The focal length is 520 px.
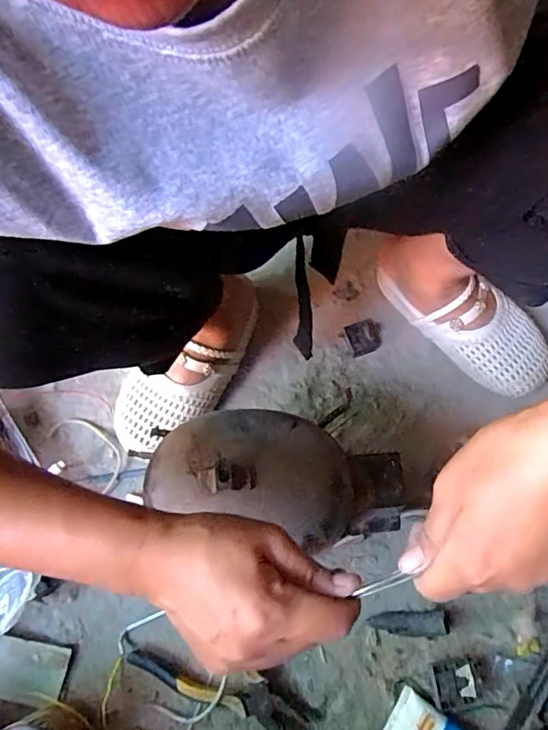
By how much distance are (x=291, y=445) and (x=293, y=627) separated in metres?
0.205

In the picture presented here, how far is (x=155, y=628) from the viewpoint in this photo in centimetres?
56.1

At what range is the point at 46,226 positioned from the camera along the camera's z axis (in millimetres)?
212

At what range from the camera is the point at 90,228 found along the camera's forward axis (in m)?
0.225

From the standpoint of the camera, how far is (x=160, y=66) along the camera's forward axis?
0.663 ft

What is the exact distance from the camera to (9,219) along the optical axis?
20.4 centimetres

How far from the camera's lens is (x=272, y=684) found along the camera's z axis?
0.508m

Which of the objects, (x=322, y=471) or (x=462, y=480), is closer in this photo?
(x=462, y=480)

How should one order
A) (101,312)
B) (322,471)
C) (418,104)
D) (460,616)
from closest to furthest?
1. (418,104)
2. (101,312)
3. (322,471)
4. (460,616)

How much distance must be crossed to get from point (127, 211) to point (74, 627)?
522mm

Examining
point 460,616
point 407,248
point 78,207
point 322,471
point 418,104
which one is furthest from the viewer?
point 407,248

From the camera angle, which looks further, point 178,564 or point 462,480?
point 178,564

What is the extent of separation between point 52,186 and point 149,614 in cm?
50.1

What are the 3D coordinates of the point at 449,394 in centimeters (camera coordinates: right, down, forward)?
(21.8, 3.8, 62.6)

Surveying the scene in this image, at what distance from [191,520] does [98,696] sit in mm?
368

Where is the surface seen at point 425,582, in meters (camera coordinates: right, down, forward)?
(0.082, 0.118, 0.264)

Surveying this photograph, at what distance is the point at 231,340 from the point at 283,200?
38.0 cm

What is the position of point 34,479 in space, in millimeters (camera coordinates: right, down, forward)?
(-139, 69, 318)

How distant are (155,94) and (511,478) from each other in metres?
0.215

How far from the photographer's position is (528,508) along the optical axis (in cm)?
22.3

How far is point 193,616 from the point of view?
28.0 centimetres

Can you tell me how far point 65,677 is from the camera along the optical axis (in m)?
0.542

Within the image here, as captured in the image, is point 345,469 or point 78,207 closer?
point 78,207
